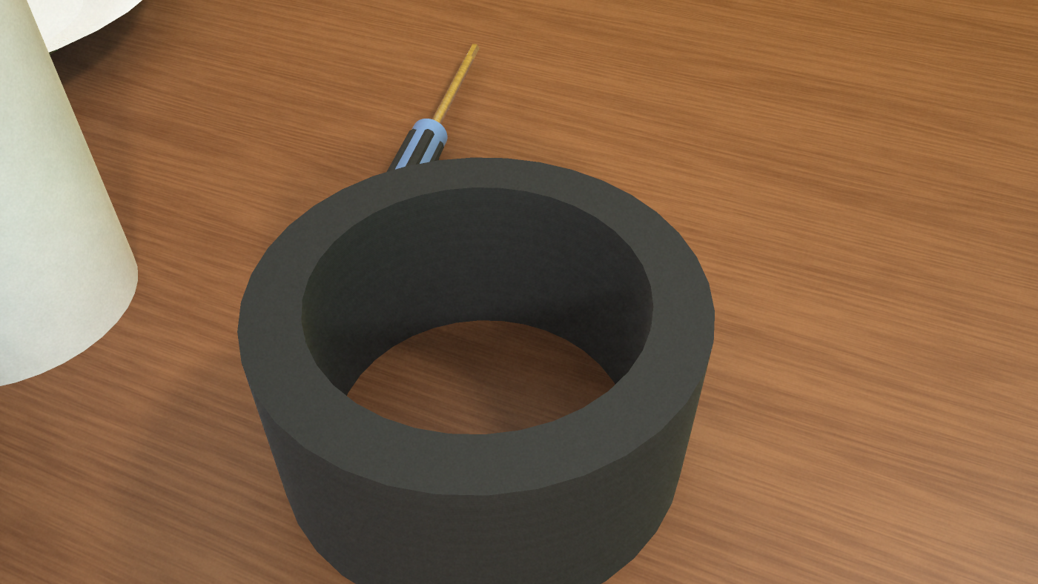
<question>i need the depth for the spot at [190, 564]
Reply in plain English.</question>
<answer>From where the picture was taken, the spot at [190, 564] is about 0.187 meters away.</answer>
<question>So how far away from us is the spot at [457, 227] in this picture? Reply in plain English.</question>
<answer>The spot at [457, 227] sits 0.217 meters from the camera.</answer>
<question>Say the depth of the spot at [724, 339]. Reply in plain English.</question>
<answer>The range from the camera to the spot at [724, 339] is 0.238 meters.</answer>
<question>What depth does the camera see the spot at [660, 512] at? Reply in plain English.</question>
<answer>The z-distance from the camera to the spot at [660, 512] is 0.187 meters.</answer>
<question>closer one? the spot at [519, 565] / the spot at [488, 427]
Reply in plain English.</question>
<answer>Between the spot at [519, 565] and the spot at [488, 427], the lens is nearest to the spot at [519, 565].</answer>
<question>Work out how far the spot at [190, 564] is from the spot at [660, 512]. Reply in plain English.</question>
<answer>Measured in 3D, the distance from the spot at [190, 564] to the spot at [660, 512] is 0.106 meters.</answer>
<question>How much distance separates the camera from the spot at [113, 221]? Reply in plain English.</question>
<answer>The spot at [113, 221] appears at a camera distance of 0.238 meters.</answer>
<question>need distance the spot at [724, 339] to the spot at [519, 565]
Reply in plain English.</question>
<answer>In the real scene, the spot at [724, 339] and the spot at [519, 565] are separated by 0.102 meters, point to point.</answer>
